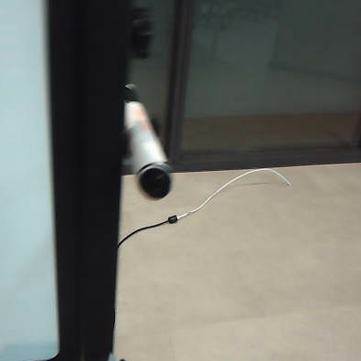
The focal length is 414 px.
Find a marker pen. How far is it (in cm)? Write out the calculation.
Pixel: (145, 153)
Edges: (129, 148), (156, 136)
Size in the image = √((156 - 129)² + (148 - 136)²) = 30 px
Physical size ≈ 1.5 cm
Depth = focal length · physical size / size in the image = 414 · 1.5 / 30 = 20.7 cm
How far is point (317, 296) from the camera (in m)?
1.406
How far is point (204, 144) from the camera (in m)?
2.023
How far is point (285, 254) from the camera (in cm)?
159.5
